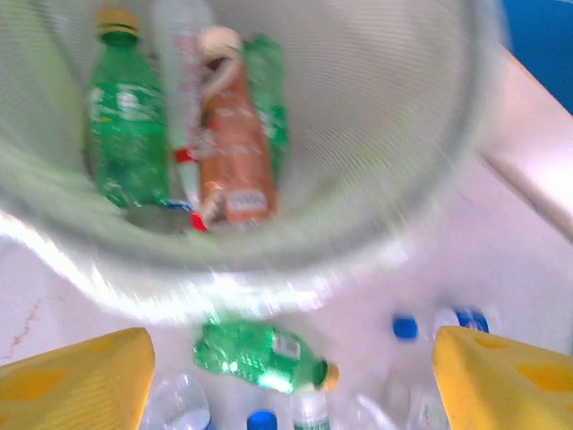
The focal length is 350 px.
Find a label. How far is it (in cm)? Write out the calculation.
Position in the image: (287, 347)
Edges: (273, 342), (300, 351)
Span in pixels = √((300 - 273)² + (351 - 342)²) = 28 px
True span ≈ 3.1 cm
Distance from the camera = focal length · true span / span in pixels = 350 · 3.1 / 28 = 38.8 cm
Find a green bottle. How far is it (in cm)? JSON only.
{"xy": [267, 356], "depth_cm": 34.9}
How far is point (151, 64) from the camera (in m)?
0.29
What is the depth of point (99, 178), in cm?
28.1
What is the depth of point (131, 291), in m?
0.12
